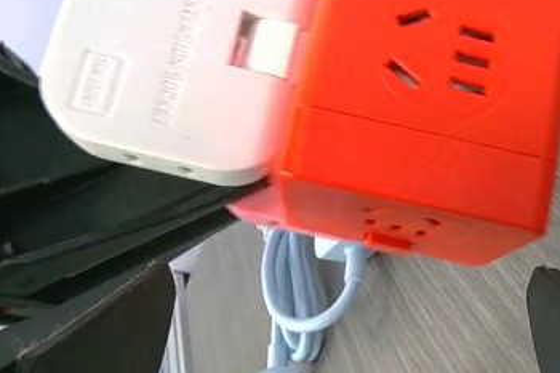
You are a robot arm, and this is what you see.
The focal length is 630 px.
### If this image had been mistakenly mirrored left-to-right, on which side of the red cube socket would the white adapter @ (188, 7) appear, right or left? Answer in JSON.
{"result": "right"}

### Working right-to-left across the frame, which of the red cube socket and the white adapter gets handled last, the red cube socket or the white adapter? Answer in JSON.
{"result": "the white adapter"}

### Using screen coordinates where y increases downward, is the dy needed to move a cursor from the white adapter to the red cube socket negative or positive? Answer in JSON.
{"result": "positive"}

